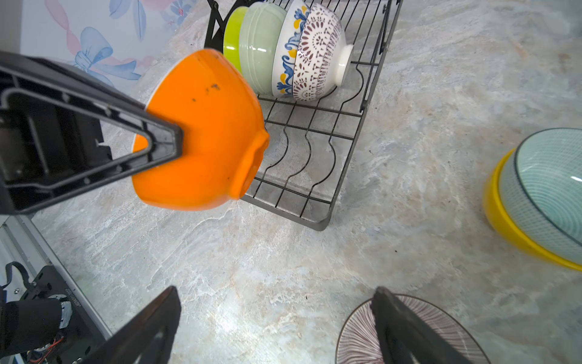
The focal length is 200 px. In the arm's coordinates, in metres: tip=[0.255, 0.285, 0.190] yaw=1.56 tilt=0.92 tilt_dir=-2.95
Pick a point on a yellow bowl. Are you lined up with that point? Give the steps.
Yellow bowl: at (502, 223)
Spot straight below the gripper: (316, 289)
Offset right in the image ≈ 0.176 m
Offset up in the image ≈ 0.054 m
Image right, in the arm's axes = (cos(yaw), sin(yaw)) = (cos(1.56), sin(1.56)) = (0.011, 1.000)
Image up, in the arm's axes = (-sin(yaw), cos(yaw)) = (-1.000, 0.011)
Move = offset right * image right + offset up * image up = 0.176 * (0.011, 1.000) + 0.054 * (-1.000, 0.011) = (-0.052, 0.177) m
New position = tip + move = (0.255, 0.285) + (-0.052, 0.177) = (0.203, 0.462) m
Distance to move = sqrt((-0.052)^2 + 0.177^2) = 0.184 m
Lined up (within 0.02 m)? 0.184 >= 0.02, so no
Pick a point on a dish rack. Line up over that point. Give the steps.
Dish rack: at (314, 130)
Spot straight below the gripper: (316, 289)
Offset right in the image ≈ 0.014 m
Offset up in the image ≈ 0.211 m
Image right, in the arm's axes = (cos(yaw), sin(yaw)) = (cos(1.56), sin(1.56)) = (0.011, 1.000)
Image up, in the arm's axes = (-sin(yaw), cos(yaw)) = (-1.000, 0.011)
Move = offset right * image right + offset up * image up = 0.014 * (0.011, 1.000) + 0.211 * (-1.000, 0.011) = (-0.211, 0.016) m
New position = tip + move = (0.255, 0.285) + (-0.211, 0.016) = (0.044, 0.301) m
Distance to move = sqrt((-0.211)^2 + 0.016^2) = 0.212 m
Lined up before moving (within 0.02 m)? 0.212 >= 0.02, so no
